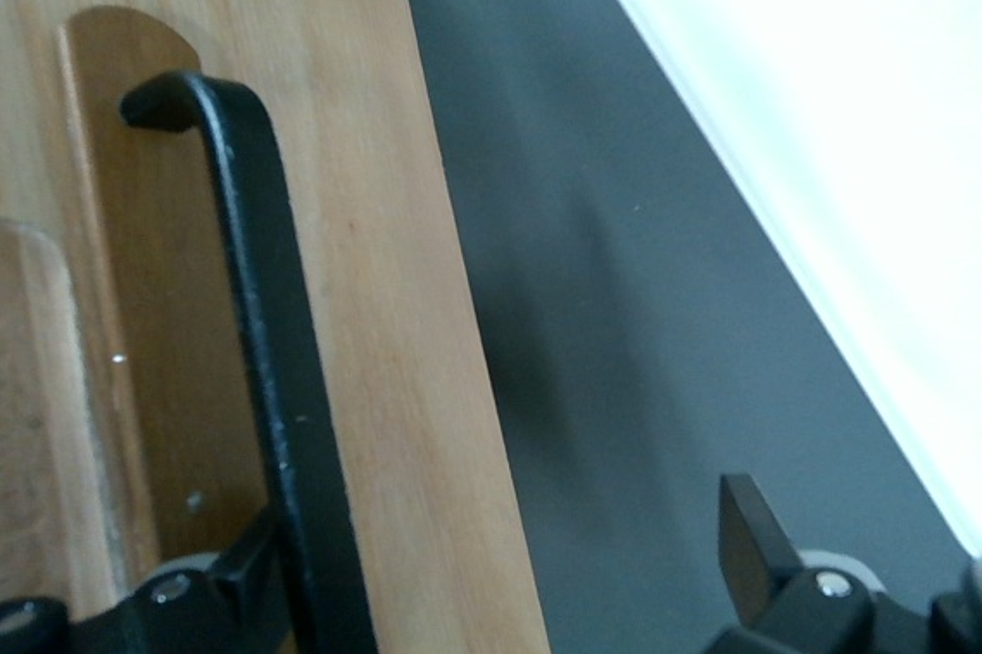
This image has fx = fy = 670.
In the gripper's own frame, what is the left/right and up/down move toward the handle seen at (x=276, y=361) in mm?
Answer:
Correction is 41mm to the left and 39mm up.
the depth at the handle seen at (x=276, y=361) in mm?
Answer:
Roughly 119mm.
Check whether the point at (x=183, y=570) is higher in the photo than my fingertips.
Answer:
No.
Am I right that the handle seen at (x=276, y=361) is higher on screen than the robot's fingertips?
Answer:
Yes.
